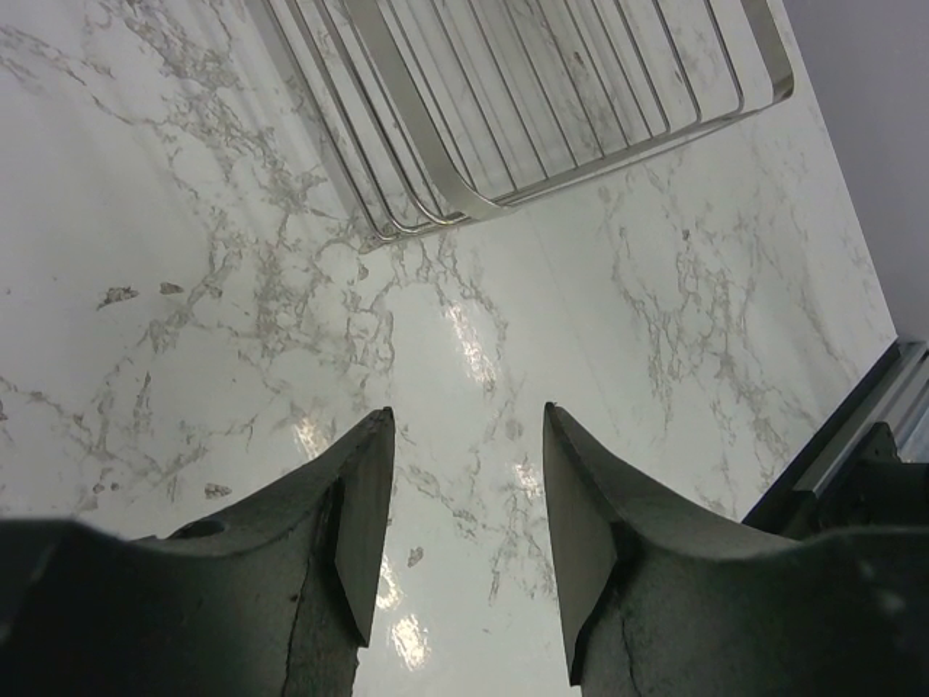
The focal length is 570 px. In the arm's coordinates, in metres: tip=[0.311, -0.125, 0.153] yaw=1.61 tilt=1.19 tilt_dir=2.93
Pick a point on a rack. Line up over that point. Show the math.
Rack: pixel (462, 109)
Going straight down, the gripper lands at: (309, 451)
Error right in the picture ≈ 0.080 m
Error up in the picture ≈ 0.212 m
Picture right, in the arm's axes = (cos(yaw), sin(yaw)) = (cos(1.61), sin(1.61)) = (-0.039, 0.999)
Picture up, in the arm's axes = (-sin(yaw), cos(yaw)) = (-0.999, -0.039)
Move = error right × picture right + error up × picture up = 0.080 × (-0.039, 0.999) + 0.212 × (-0.999, -0.039) = (-0.215, 0.072) m
Goal = tip + move = (0.311, -0.125) + (-0.215, 0.072) = (0.096, -0.053) m
Distance to move = √((-0.215)² + 0.072²) = 0.227 m
Lined up to begin with (within 0.02 m)? 0.227 ≥ 0.02, so no
